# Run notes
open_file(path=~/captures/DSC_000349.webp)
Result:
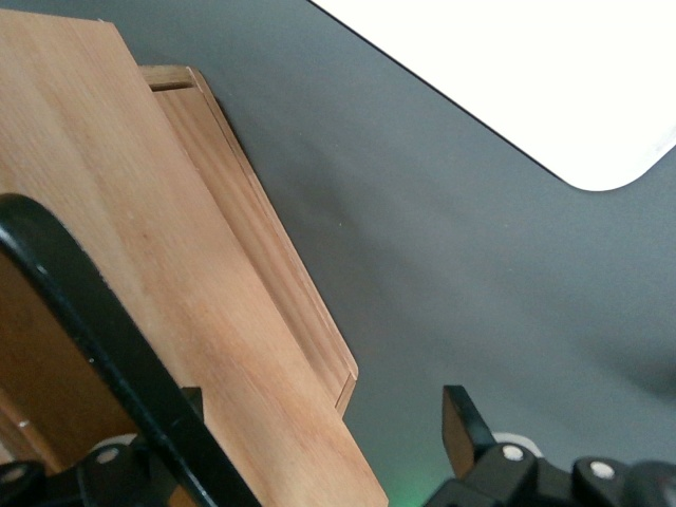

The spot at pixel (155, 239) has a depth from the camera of one hundred sixty-nine millimetres.
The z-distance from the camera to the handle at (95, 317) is ninety-three millimetres.
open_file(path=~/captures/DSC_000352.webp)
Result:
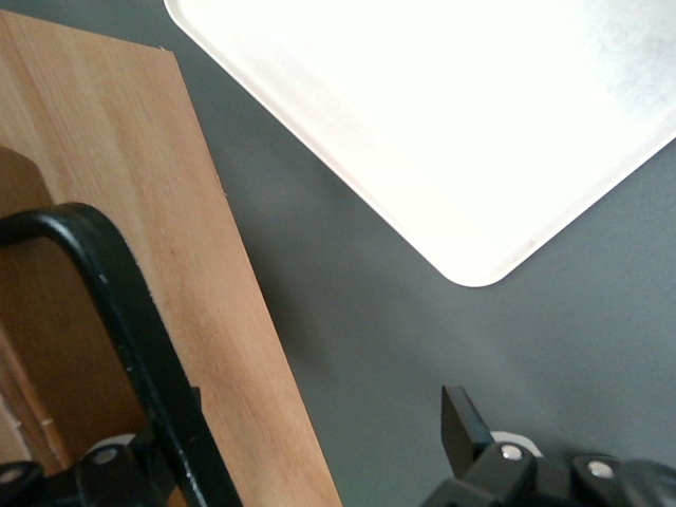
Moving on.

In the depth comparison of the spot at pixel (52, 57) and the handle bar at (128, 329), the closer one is the handle bar at (128, 329).
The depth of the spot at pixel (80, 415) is one hundred twenty-five millimetres.
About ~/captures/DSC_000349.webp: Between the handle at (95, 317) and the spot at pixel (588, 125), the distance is three hundred fifteen millimetres.
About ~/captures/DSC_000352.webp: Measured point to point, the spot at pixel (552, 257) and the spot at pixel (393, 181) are one hundred forty-one millimetres apart.
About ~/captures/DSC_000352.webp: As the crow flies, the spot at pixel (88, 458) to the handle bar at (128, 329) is thirty-two millimetres.
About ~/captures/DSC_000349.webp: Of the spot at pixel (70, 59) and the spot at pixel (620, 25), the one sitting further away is the spot at pixel (620, 25).
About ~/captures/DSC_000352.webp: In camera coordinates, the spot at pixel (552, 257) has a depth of three hundred twenty-one millimetres.
